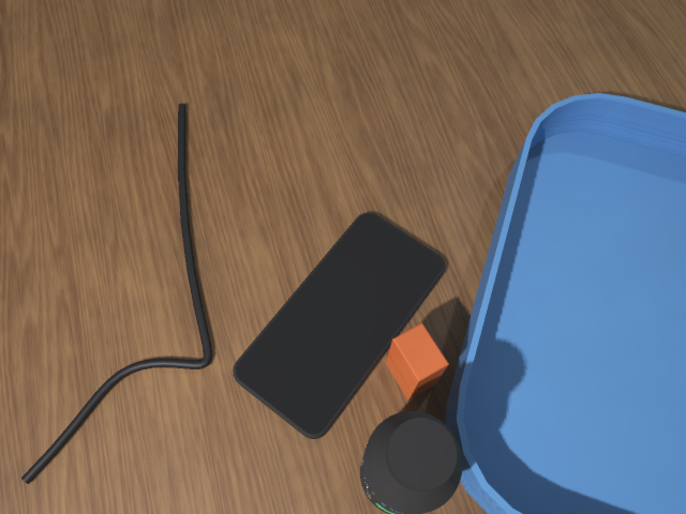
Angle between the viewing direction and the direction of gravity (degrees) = 24
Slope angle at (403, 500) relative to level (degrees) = 64
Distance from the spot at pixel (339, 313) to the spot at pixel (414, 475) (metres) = 0.153
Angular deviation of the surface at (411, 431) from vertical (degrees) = 90
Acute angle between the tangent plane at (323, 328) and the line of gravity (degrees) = 90
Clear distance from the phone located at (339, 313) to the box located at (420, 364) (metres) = 0.004
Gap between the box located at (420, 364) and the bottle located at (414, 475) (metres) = 0.020
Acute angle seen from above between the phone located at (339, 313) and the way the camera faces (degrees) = 36
